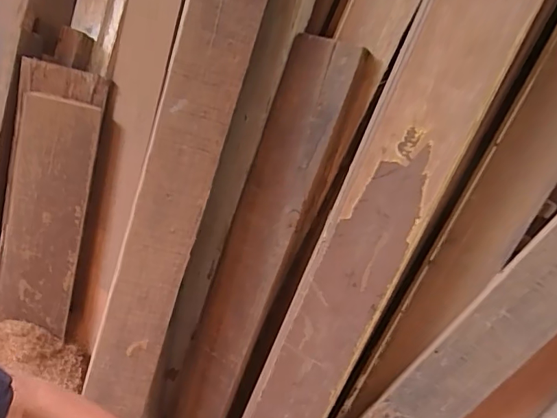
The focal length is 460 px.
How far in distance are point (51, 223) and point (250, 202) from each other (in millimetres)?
348

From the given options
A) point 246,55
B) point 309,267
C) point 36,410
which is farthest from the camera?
point 309,267

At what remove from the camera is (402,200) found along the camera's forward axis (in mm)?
739

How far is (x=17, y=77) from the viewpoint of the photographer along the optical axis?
704 millimetres

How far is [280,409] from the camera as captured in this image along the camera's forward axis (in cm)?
81.7

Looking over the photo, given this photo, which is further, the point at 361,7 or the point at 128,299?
the point at 361,7

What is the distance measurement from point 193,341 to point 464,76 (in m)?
0.632

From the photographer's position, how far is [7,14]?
69.0cm

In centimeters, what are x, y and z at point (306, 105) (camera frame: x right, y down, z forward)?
(3.8, -16.2, 77.5)

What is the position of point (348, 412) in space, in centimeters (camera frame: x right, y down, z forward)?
(12.8, 38.3, 87.8)

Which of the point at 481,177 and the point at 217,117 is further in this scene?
the point at 481,177

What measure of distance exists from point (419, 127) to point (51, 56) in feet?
1.931

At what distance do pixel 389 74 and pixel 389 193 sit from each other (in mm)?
192

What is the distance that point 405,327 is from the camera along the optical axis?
86.1 centimetres

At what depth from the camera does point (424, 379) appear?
0.803 metres

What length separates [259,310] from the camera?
2.707 ft

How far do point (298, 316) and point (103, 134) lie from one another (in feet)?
1.504

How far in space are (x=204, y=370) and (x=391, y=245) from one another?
424 millimetres

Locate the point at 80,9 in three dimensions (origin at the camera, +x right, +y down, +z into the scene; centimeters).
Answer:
(-32.7, -32.7, 75.1)

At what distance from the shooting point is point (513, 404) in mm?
830

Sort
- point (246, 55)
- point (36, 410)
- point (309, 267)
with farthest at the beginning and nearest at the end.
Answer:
point (309, 267) → point (246, 55) → point (36, 410)

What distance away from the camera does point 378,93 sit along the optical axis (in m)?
0.791

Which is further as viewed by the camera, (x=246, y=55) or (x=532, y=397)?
(x=532, y=397)
